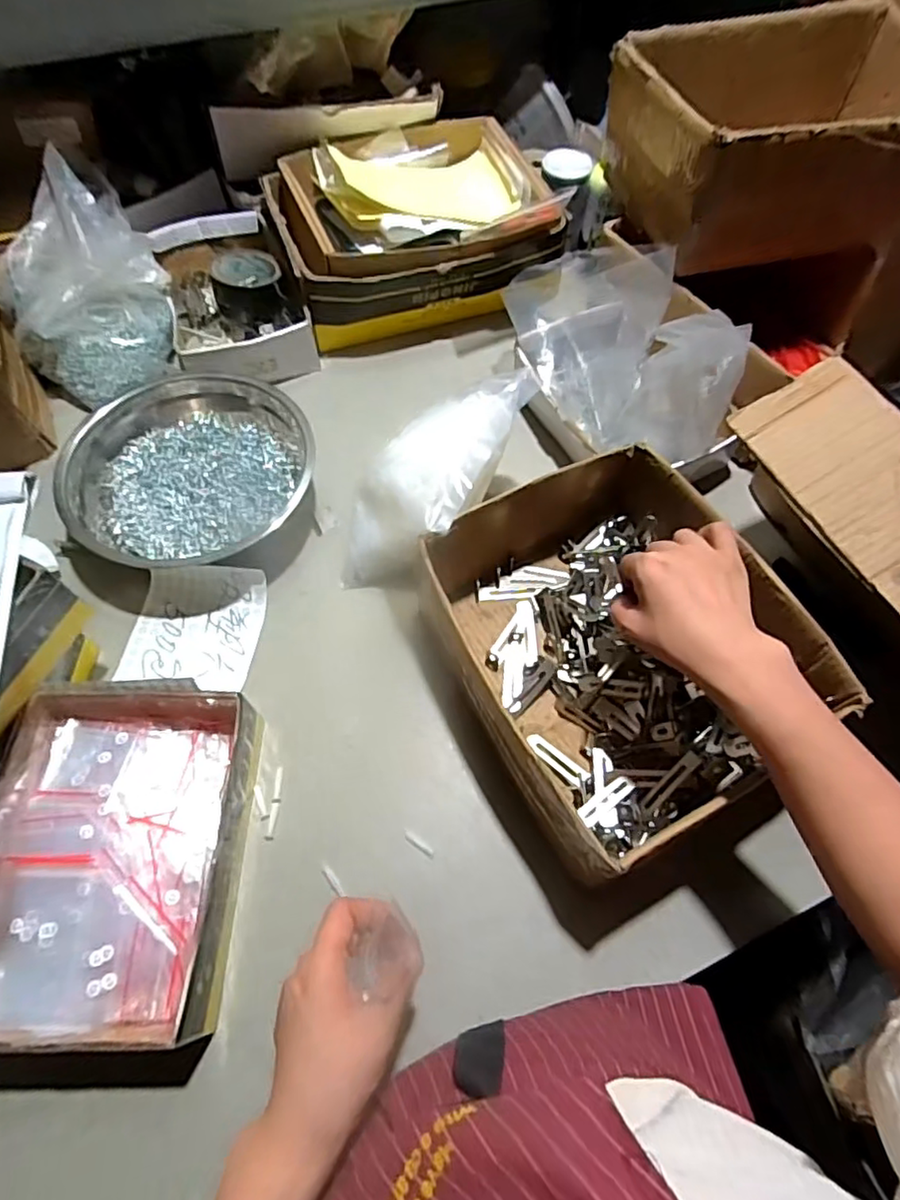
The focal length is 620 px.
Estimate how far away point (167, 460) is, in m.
0.61
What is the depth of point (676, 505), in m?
0.50
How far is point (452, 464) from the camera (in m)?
0.55
